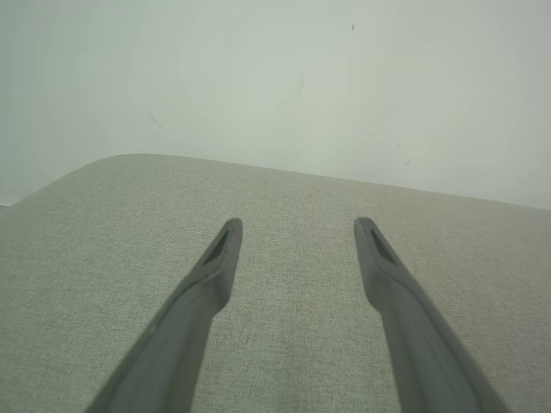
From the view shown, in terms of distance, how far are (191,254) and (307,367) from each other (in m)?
0.15

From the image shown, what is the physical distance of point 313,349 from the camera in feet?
0.65

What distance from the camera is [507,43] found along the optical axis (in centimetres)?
50.2

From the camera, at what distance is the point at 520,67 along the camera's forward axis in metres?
0.52

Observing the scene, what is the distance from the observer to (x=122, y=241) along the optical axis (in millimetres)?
283

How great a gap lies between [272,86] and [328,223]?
0.38m

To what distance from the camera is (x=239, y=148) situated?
0.66m

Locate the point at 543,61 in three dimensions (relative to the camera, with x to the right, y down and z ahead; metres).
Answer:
(0.539, -0.294, 0.506)

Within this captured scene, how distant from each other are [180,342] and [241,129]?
24.02 inches

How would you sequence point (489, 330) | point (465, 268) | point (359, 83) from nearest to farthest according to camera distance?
point (489, 330) < point (465, 268) < point (359, 83)

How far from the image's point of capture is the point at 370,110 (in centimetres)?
58.9

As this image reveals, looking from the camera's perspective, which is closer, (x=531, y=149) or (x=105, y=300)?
(x=105, y=300)

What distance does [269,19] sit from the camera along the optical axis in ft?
1.77

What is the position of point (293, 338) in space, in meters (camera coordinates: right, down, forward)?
(0.014, 0.100, 0.204)

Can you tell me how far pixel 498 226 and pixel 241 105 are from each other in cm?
52.5

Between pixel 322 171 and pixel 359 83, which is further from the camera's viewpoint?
pixel 322 171

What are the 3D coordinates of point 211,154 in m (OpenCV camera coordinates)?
(-0.149, -0.122, 0.670)

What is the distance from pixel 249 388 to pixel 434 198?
1.344ft

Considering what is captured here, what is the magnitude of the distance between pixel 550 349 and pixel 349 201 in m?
0.26

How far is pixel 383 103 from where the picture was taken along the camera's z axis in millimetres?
580

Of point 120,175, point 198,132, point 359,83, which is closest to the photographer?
point 120,175

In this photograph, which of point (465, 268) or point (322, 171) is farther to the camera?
point (322, 171)

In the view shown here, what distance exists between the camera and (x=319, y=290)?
240 mm
